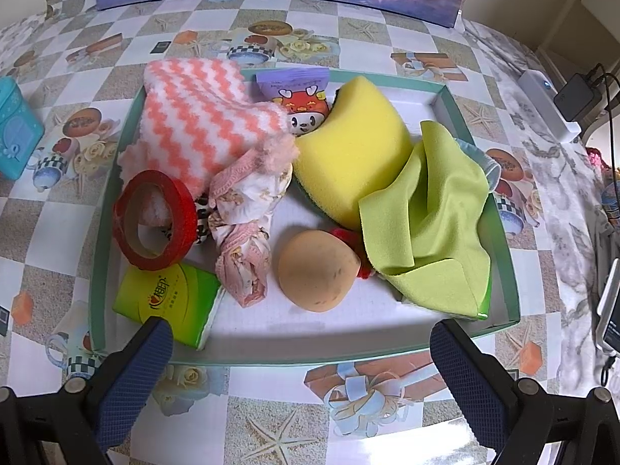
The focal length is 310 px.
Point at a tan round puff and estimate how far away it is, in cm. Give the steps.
Position in the image: (316, 271)
Opposite edges: (279, 249), (348, 291)
Span in the image = √((348 - 279)² + (291 - 249)²) = 81 px
True span ≈ 5.0 cm
Depth = focal length · true span / span in the image = 310 · 5.0 / 81 = 19.1 cm
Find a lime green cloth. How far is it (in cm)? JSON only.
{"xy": [434, 221], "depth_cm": 17.6}
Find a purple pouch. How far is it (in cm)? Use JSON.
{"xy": [293, 90], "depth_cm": 21.9}
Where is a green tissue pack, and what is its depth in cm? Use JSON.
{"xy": [166, 297], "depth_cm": 17.1}
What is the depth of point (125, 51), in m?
0.30
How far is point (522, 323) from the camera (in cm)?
20.5
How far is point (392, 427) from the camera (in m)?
0.17
